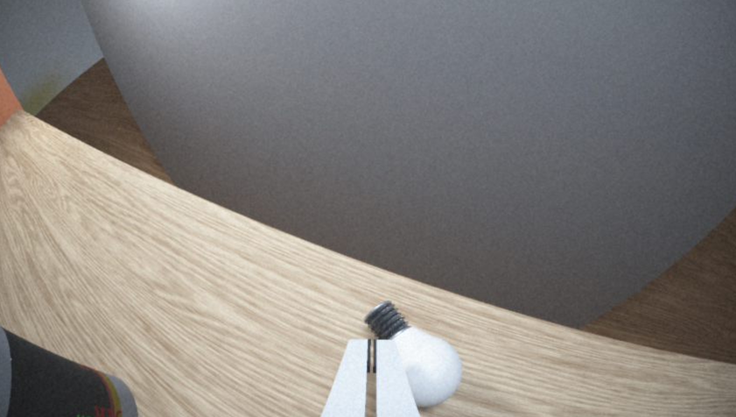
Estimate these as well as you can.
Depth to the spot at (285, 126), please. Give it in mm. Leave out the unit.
644
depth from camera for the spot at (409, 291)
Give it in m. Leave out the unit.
0.164
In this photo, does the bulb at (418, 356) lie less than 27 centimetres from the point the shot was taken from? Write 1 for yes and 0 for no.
1
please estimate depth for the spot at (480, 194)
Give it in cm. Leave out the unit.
57.4
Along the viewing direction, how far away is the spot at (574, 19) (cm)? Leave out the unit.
27.2
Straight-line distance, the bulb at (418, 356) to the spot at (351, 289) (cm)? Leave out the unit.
6.1
